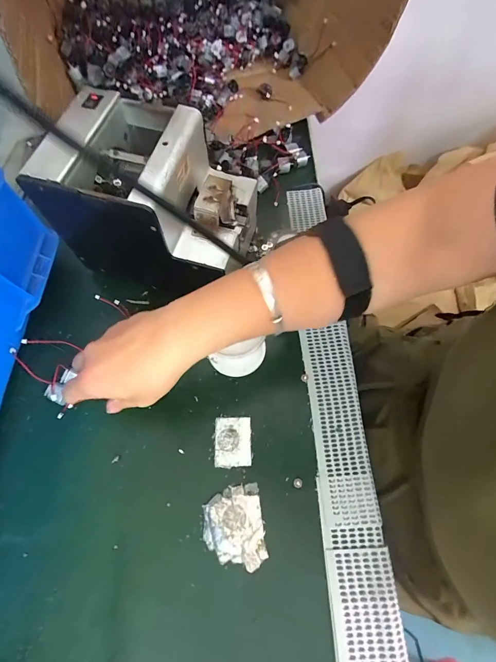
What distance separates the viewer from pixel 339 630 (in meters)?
0.27

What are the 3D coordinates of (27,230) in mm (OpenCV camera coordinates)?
(-235, -107, 346)

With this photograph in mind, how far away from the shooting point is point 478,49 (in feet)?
1.64

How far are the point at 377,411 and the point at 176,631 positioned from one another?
0.28m

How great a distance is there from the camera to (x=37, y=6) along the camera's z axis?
402 millimetres

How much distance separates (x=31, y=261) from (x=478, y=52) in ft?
2.33

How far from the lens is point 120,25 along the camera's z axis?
0.47 meters

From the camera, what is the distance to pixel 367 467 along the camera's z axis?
0.31m

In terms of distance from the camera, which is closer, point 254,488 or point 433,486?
point 433,486

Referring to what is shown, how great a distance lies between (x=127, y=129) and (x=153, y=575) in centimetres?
43.4

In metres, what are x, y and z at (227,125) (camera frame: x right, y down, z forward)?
(-0.031, -0.309, 0.491)

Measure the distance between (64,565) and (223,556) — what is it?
142 mm

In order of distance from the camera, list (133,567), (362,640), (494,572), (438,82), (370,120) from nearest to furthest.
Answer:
(494,572)
(362,640)
(133,567)
(438,82)
(370,120)

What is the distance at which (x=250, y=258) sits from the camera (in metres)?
0.42

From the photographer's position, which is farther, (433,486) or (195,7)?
(195,7)

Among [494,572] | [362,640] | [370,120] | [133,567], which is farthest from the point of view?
[370,120]

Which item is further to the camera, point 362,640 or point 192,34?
point 192,34

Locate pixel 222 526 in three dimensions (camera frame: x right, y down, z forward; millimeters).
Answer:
(-23, 177, 295)

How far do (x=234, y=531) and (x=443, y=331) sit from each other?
310mm

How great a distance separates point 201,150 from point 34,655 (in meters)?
0.47

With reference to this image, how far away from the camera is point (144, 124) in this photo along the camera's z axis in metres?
0.32

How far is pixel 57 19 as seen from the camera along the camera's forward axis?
17.37 inches

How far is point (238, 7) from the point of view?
510mm
